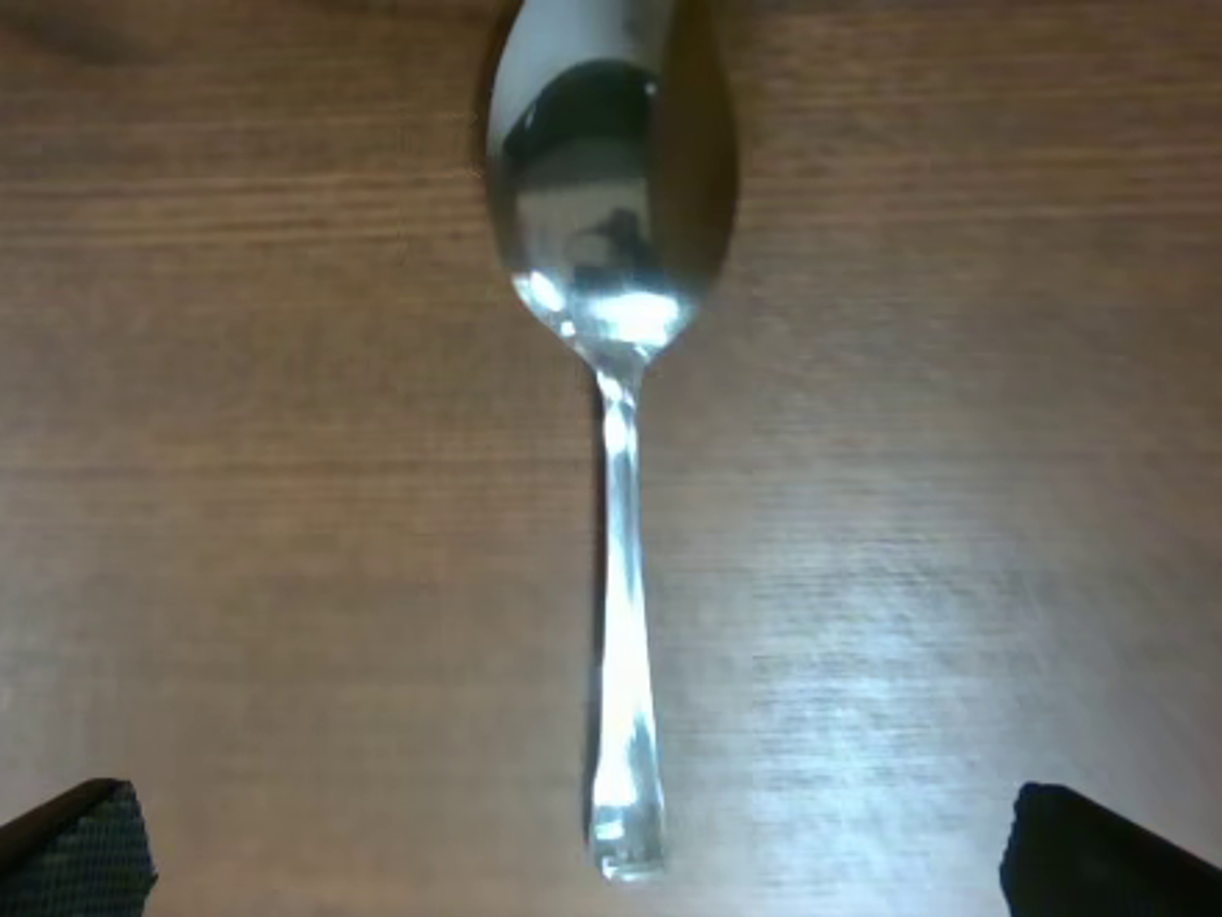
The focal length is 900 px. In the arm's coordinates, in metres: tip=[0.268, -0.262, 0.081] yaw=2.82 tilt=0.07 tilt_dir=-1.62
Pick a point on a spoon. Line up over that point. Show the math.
Spoon: at (609, 109)
Where the gripper would land: (577, 508)
Offset right in the picture ≈ 0.005 m
Offset up in the picture ≈ 0.072 m
Picture right, in the arm's axes = (cos(yaw), sin(yaw)) = (cos(2.82), sin(2.82)) = (-0.949, 0.316)
Picture up, in the arm's axes = (-sin(yaw), cos(yaw)) = (-0.316, -0.949)
Move = offset right * picture right + offset up * picture up = 0.005 * (-0.949, 0.316) + 0.072 * (-0.316, -0.949) = (-0.027, -0.067) m
Target = tip + move = (0.268, -0.262) + (-0.027, -0.067) = (0.241, -0.329) m
Distance to move = sqrt((-0.027)^2 + (-0.067)^2) = 0.072 m
Lined up to begin with (within 0.02 m)? 0.072 >= 0.02, so no
